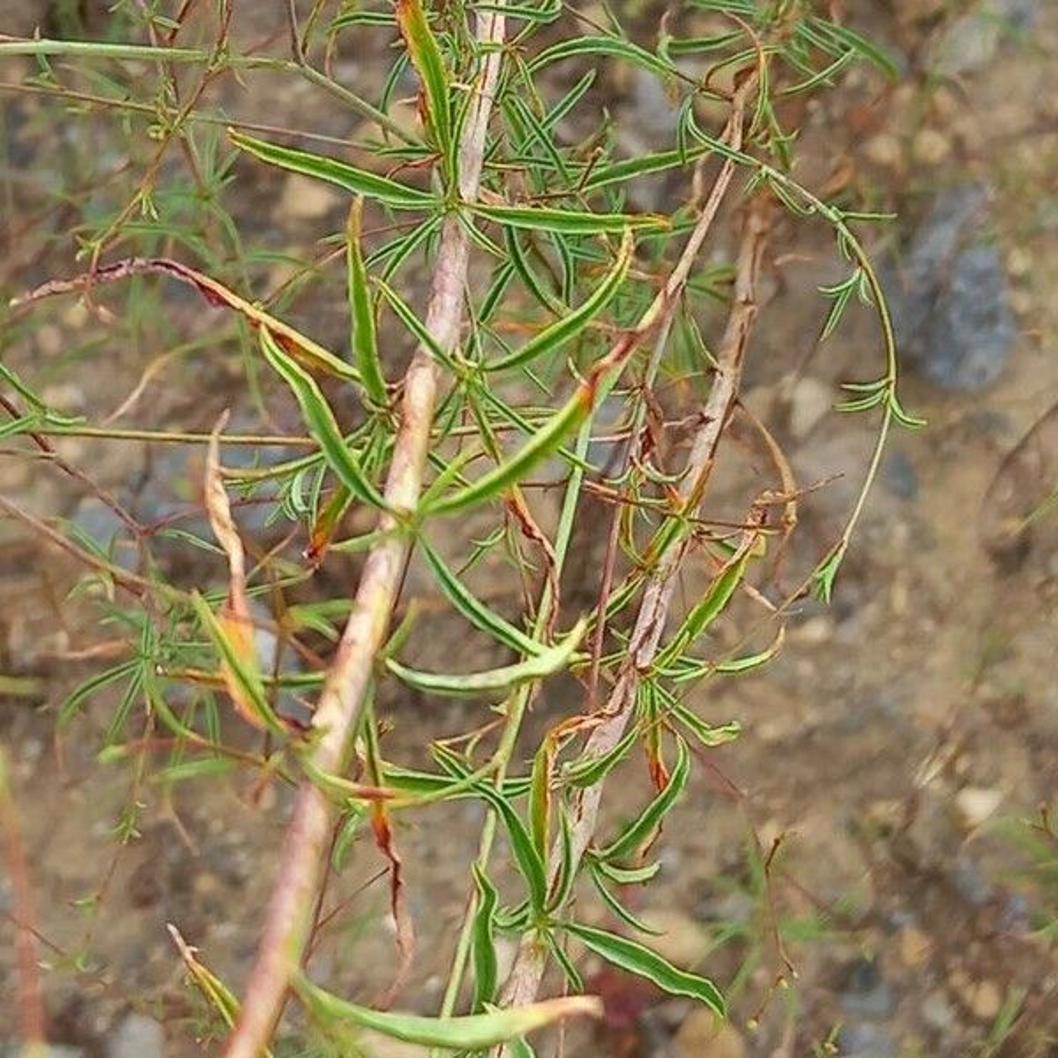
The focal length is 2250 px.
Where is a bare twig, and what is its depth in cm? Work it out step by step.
Position in the image: (656, 581)
Edges: (515, 1004), (762, 200)
Apparent size = sqrt((762 - 515)**2 + (1004 - 200)**2) = 841 px
True size ~ 10.2 cm
Distance from the camera = focal length * true size / apparent size = 2250 * 10.2 / 841 = 27.3 cm
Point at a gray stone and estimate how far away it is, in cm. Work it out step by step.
Position in the image: (953, 295)
Edges: (951, 191), (956, 388)
Apparent size = sqrt((956 - 951)**2 + (388 - 191)**2) = 197 px
True size ~ 3.2 cm
Distance from the camera = focal length * true size / apparent size = 2250 * 3.2 / 197 = 36.5 cm
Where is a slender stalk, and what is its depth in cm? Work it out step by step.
Position in the image: (575, 480)
Edges: (441, 1009), (752, 78)
Apparent size = sqrt((752 - 441)**2 + (1009 - 78)**2) = 982 px
True size ~ 11.4 cm
Distance from the camera = focal length * true size / apparent size = 2250 * 11.4 / 982 = 26.1 cm
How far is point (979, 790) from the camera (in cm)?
35.7
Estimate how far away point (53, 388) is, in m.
0.391
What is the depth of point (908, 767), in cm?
36.0
